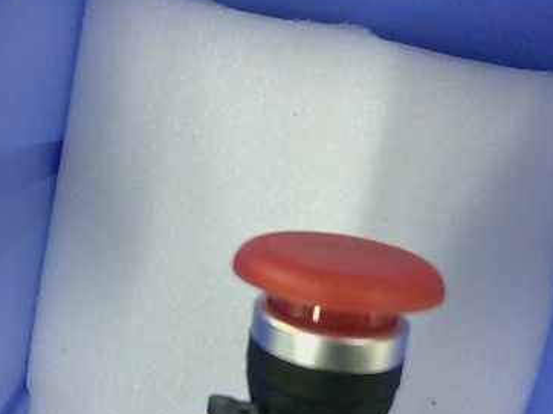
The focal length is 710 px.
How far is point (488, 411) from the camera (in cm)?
25.4
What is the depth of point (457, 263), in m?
0.244
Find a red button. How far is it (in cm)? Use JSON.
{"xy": [338, 283], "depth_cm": 13.1}
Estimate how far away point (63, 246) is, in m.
0.232
